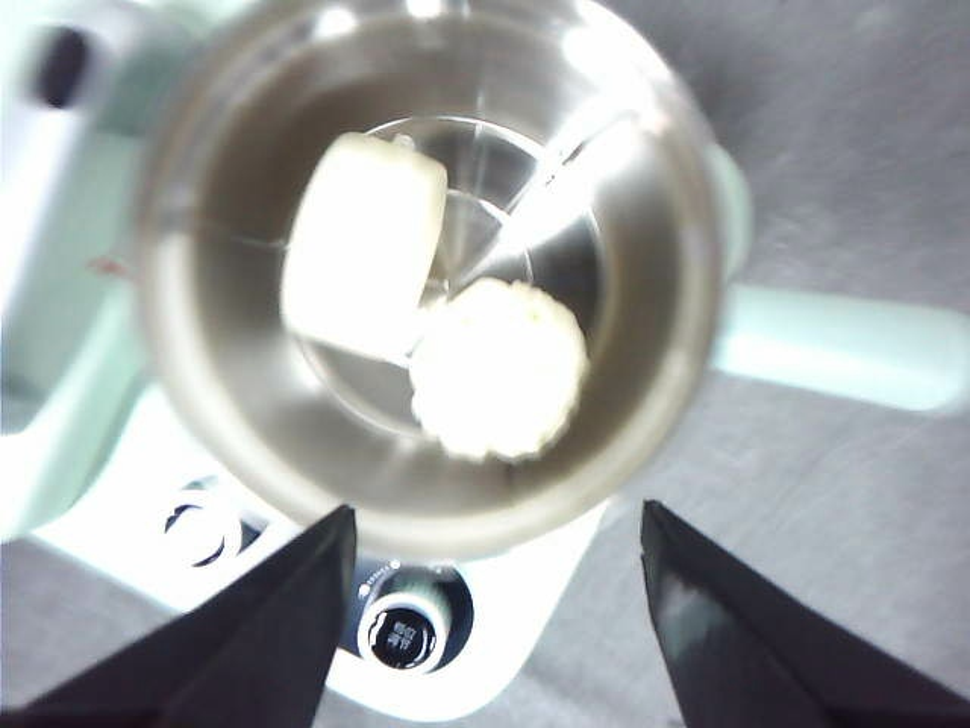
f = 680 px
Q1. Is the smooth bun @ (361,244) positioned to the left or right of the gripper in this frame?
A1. Easy: left.

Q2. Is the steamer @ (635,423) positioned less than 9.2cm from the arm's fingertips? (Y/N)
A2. Y.

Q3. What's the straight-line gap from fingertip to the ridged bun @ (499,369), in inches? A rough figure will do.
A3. 3in.

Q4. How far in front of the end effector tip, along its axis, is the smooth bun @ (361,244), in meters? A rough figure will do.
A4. 0.08m from the fingertips.

